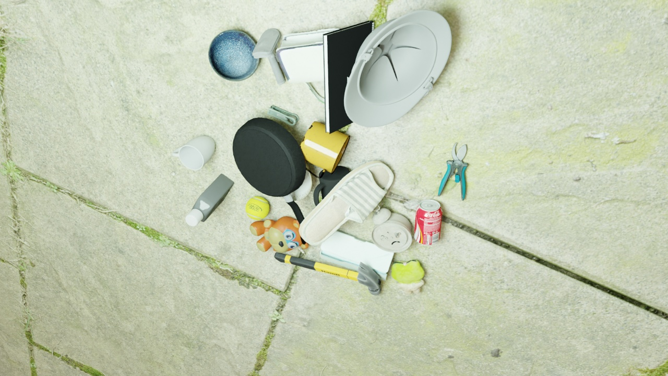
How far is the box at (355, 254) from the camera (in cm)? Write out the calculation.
Endpoints: (322, 243), (390, 267)
Real size ≈ 20.1 cm
Size in the image = sqrt((390 - 322)^2 + (267 - 243)^2) = 72 px
Focal length ≈ 480 px
Distance = focal length * real size / size in the image = 480 * 20.1 / 72 = 134.0 cm
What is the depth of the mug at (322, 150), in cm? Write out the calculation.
Endpoints: (304, 137), (342, 155)
Real size ≈ 10.2 cm
Size in the image = sqrt((342 - 304)^2 + (155 - 137)^2) = 42 px
Distance = focal length * real size / size in the image = 480 * 10.2 / 42 = 116.6 cm
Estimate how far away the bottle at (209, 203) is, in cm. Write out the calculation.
Endpoints: (228, 178), (188, 224)
Real size ≈ 16.6 cm
Size in the image = sqrt((228 - 188)^2 + (224 - 178)^2) = 61 px
Distance = focal length * real size / size in the image = 480 * 16.6 / 61 = 130.6 cm
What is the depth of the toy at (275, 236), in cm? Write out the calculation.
Endpoints: (251, 232), (299, 224)
Real size ≈ 13.7 cm
Size in the image = sqrt((299 - 251)^2 + (232 - 224)^2) = 49 px
Distance = focal length * real size / size in the image = 480 * 13.7 / 49 = 134.2 cm
